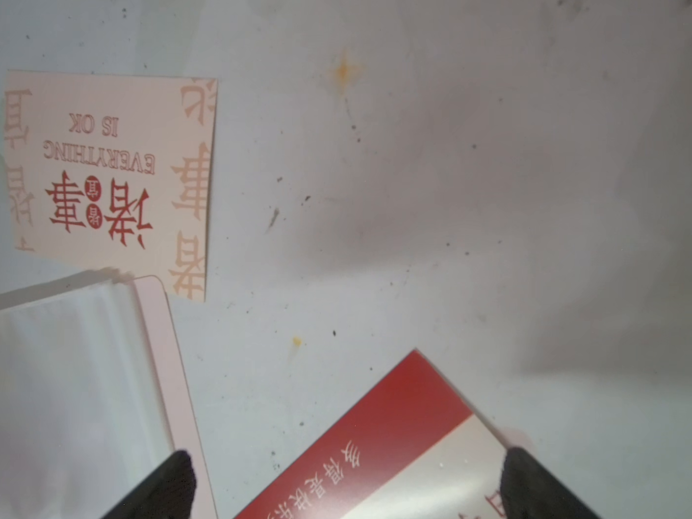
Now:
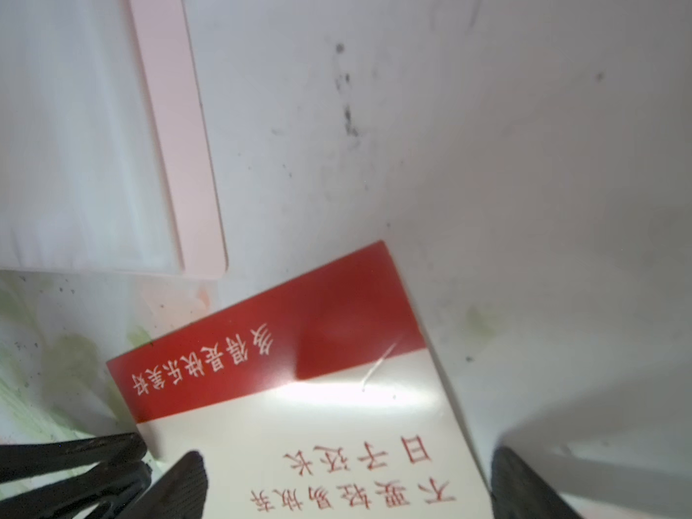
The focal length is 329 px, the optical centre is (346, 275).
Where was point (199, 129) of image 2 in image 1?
[213, 466]
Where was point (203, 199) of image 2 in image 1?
[216, 501]
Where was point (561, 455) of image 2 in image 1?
out of view
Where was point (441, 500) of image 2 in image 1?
out of view
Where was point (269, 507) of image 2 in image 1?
out of view
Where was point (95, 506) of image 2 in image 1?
out of view
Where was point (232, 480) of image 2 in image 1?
out of view
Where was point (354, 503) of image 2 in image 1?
out of view
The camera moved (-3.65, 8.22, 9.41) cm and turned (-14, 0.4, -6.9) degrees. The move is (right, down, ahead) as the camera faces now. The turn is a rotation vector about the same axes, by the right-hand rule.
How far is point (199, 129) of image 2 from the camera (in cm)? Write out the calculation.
Same point in image 1: (213, 466)
Lens distortion: small, but non-square pixels can throw off triangulation
Depth by eye ≈ 10.0 cm
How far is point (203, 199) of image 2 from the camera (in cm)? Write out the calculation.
Same point in image 1: (216, 501)
Lens distortion: small, but non-square pixels can throw off triangulation
Depth by eye ≈ 10.8 cm
